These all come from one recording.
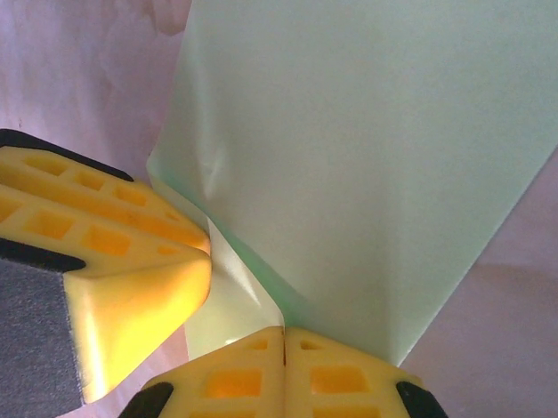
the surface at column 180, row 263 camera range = 8.8 cm
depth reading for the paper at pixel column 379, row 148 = 7.4 cm
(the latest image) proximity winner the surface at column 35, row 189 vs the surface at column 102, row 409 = the surface at column 35, row 189
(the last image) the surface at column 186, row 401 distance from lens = 5.8 cm
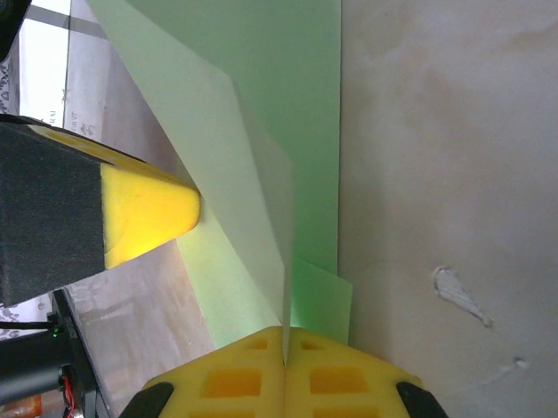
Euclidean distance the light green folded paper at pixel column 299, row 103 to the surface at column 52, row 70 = 37.1 cm
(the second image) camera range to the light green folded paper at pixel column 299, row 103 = 9.7 cm
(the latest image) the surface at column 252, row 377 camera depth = 7.0 cm
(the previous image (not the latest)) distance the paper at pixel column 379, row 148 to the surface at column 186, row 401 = 6.1 cm
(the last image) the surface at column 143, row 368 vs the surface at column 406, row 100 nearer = the surface at column 406, row 100
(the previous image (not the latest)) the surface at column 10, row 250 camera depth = 6.5 cm
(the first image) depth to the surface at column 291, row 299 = 9.3 cm
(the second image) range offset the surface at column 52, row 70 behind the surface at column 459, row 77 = 29.5 cm
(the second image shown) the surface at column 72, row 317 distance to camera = 39.0 cm
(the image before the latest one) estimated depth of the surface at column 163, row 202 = 11.4 cm
